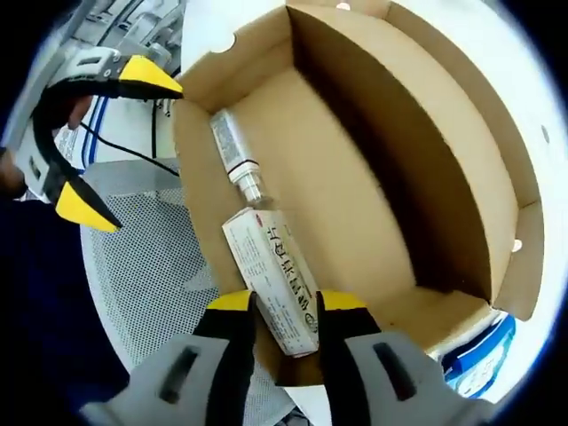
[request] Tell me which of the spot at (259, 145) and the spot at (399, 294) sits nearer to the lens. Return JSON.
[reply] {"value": "spot at (399, 294)"}
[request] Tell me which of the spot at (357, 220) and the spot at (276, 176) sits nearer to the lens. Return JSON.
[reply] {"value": "spot at (357, 220)"}
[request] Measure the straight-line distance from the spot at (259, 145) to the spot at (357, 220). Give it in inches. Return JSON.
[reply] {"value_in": 5.0}
